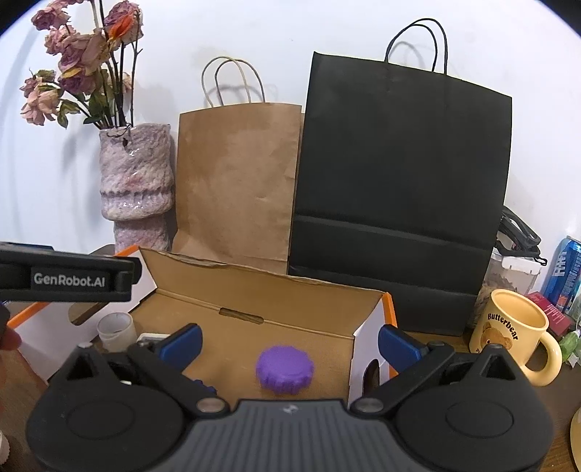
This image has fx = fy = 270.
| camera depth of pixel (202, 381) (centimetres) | 23.0 |
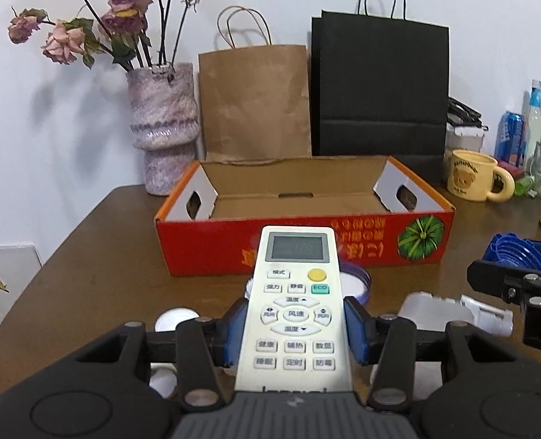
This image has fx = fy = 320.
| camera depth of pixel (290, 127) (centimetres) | 57.4 |
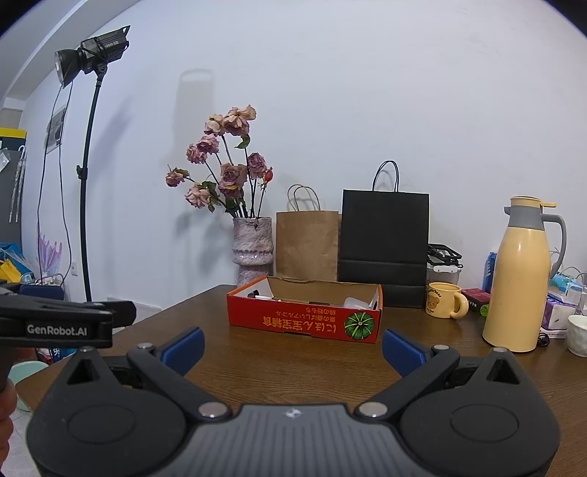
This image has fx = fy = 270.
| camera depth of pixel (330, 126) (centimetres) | 81.9 |
